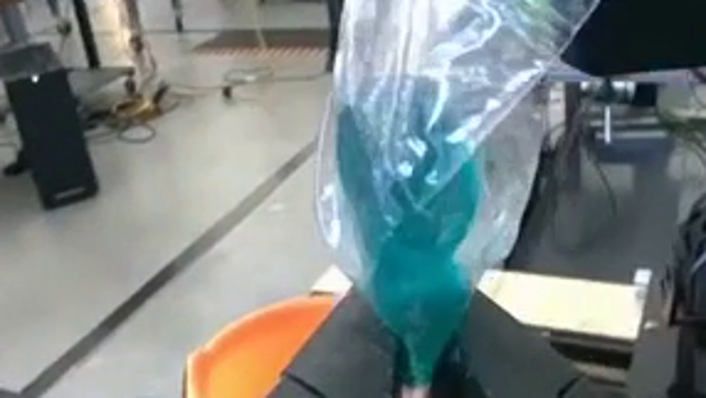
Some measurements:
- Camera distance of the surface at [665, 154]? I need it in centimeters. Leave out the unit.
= 288.3
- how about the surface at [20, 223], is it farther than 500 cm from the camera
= No
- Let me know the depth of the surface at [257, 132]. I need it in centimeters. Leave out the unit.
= 388.9
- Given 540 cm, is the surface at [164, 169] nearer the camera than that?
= Yes
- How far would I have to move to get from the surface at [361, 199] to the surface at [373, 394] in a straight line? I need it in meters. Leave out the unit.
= 0.022
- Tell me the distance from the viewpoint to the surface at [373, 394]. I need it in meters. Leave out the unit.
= 0.071
